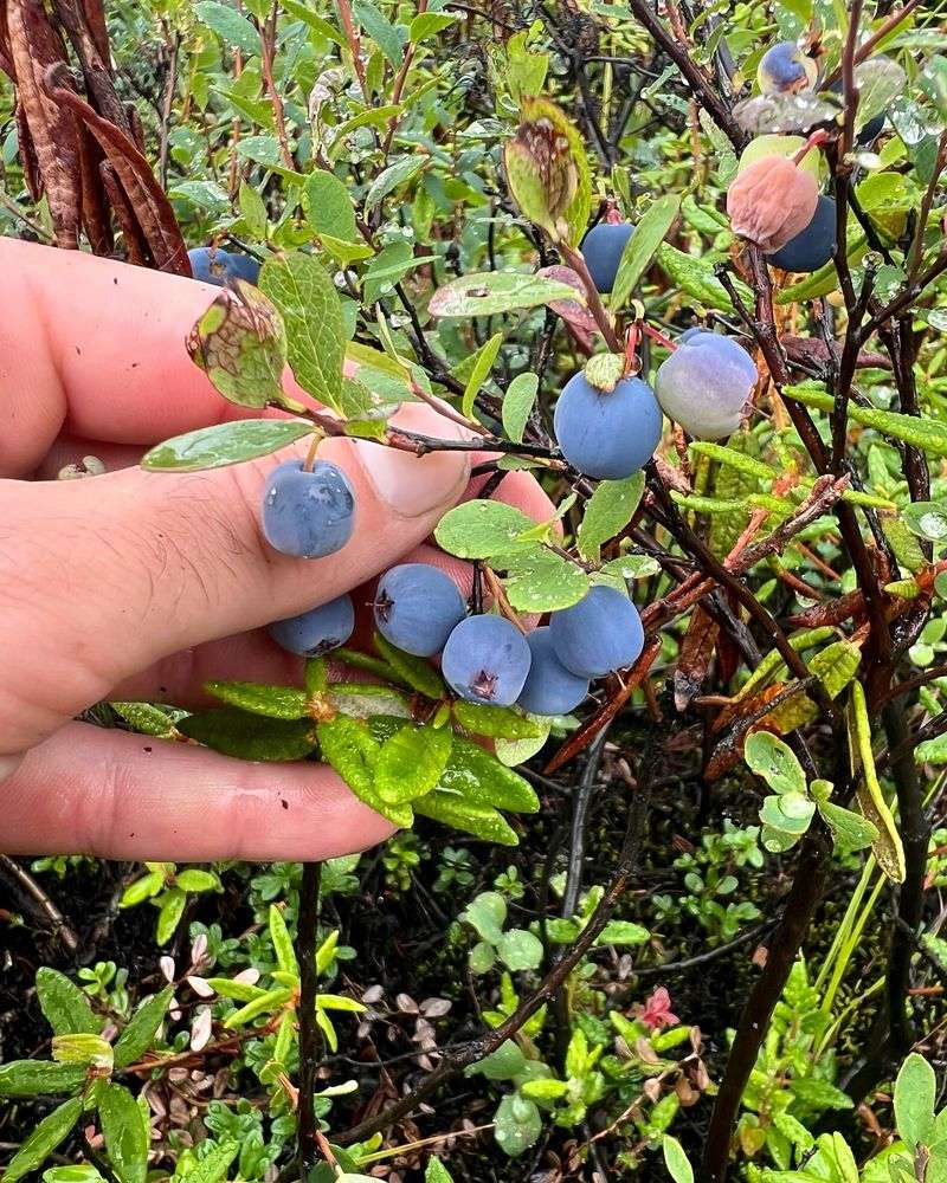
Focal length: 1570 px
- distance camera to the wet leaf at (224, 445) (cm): 15.0
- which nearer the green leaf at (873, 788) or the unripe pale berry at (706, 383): unripe pale berry
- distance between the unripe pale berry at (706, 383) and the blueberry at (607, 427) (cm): 1.3
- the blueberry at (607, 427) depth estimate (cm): 15.9
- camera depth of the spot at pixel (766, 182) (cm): 16.6
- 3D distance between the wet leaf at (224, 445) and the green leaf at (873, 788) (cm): 10.1
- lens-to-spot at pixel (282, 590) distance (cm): 20.5
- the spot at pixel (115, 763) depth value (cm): 26.8
